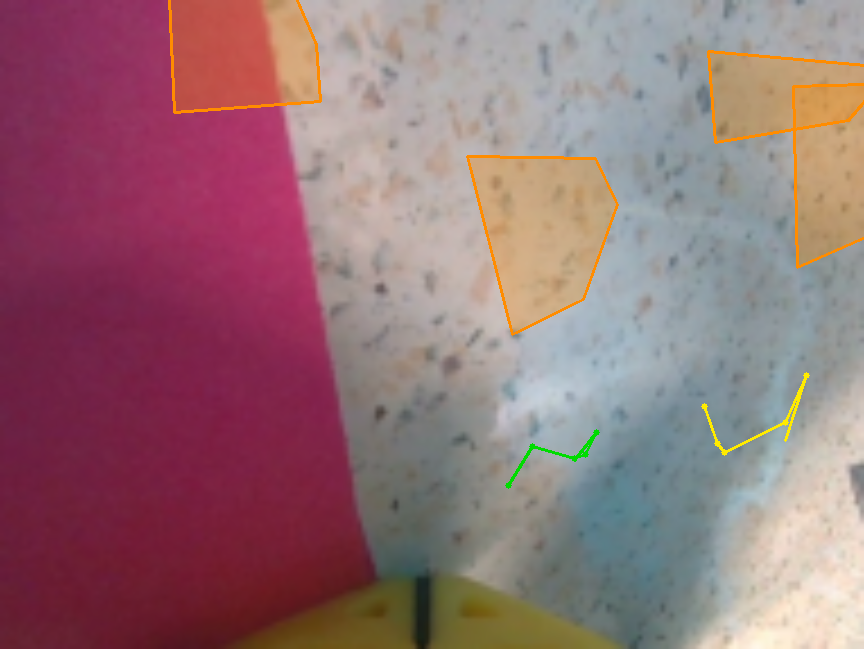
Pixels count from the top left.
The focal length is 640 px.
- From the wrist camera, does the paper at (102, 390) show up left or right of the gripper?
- left
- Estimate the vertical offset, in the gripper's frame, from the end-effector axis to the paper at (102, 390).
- 44 millimetres up
